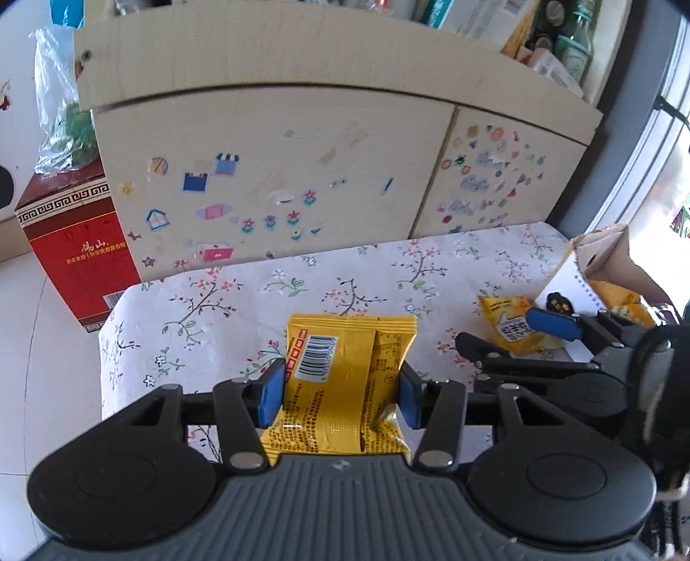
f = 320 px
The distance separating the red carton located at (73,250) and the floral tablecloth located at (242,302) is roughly 0.336 meters.
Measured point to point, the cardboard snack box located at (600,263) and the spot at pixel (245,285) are 0.416 meters apart.
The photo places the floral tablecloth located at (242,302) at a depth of 0.241 meters.
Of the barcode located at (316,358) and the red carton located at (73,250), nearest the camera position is the barcode.
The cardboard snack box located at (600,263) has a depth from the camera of 0.311 meters.
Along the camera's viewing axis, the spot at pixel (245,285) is 0.254 meters out.
